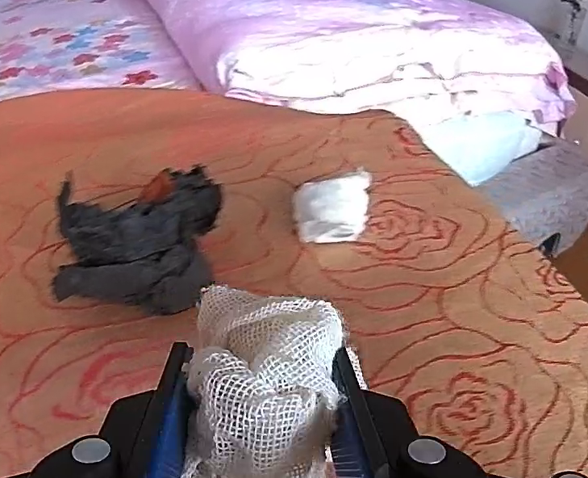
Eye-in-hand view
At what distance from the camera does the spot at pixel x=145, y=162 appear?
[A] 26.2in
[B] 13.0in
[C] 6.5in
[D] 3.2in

[B]

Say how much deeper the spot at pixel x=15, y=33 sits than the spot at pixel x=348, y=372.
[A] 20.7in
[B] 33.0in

[B]

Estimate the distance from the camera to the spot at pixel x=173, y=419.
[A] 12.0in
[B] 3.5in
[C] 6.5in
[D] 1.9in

[B]

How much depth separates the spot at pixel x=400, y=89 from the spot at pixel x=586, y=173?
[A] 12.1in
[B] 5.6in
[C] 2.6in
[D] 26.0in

[A]

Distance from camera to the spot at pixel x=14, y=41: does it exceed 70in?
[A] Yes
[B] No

[B]

